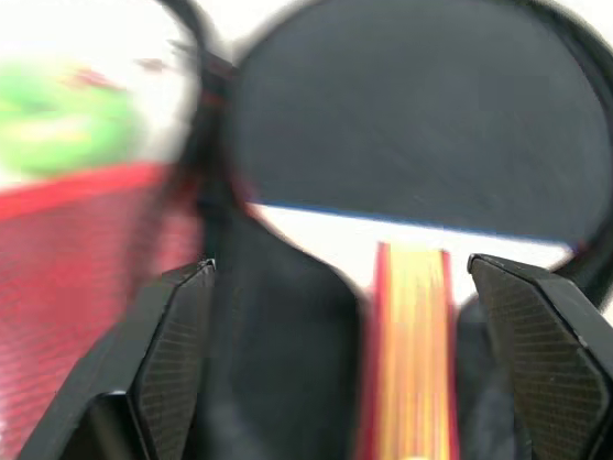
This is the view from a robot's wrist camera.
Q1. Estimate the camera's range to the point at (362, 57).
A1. It's about 198 millimeters away.

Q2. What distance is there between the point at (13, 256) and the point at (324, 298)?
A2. Best guess: 110 millimeters.

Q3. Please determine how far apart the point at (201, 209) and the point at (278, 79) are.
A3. Just about 70 millimeters.

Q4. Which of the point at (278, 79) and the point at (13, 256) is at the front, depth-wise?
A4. Going with the point at (13, 256).

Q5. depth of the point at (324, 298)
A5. Close to 146 millimeters.

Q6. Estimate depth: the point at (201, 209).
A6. I'd say 160 millimeters.

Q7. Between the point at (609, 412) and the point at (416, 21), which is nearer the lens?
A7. Should be the point at (609, 412).

